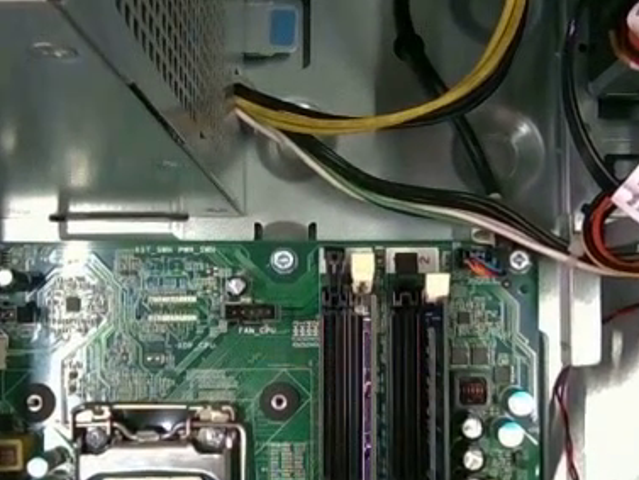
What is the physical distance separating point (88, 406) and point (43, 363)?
2.0cm

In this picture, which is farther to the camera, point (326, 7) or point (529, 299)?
point (326, 7)

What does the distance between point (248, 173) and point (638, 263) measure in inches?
4.78

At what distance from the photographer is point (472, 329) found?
0.21 m

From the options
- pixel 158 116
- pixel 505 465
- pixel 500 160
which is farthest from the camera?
pixel 500 160

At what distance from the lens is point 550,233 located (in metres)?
0.20

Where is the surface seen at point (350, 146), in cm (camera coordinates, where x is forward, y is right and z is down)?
(22.3, 1.0, -3.0)

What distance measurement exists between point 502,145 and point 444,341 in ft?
0.24

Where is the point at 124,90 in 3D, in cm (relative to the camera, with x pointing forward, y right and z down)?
(9.7, -2.7, -2.1)

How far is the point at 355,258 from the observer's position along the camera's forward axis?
7.85 inches

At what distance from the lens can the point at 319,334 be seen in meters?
0.20

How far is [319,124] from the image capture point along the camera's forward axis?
0.615 feet

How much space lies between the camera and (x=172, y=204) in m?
0.19

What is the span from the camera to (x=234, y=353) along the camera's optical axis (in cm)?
20.6

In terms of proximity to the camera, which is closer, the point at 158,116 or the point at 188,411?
the point at 158,116

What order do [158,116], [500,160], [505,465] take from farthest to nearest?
[500,160] > [505,465] > [158,116]

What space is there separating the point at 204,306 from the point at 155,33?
0.11 meters

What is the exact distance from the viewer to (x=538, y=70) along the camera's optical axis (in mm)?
225

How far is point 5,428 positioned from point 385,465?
117 mm

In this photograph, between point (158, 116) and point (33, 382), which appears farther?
point (33, 382)

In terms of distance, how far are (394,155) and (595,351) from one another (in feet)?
0.30

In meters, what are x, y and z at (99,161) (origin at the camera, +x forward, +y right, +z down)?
(0.144, -0.046, -0.016)

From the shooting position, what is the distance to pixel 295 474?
20.1 centimetres
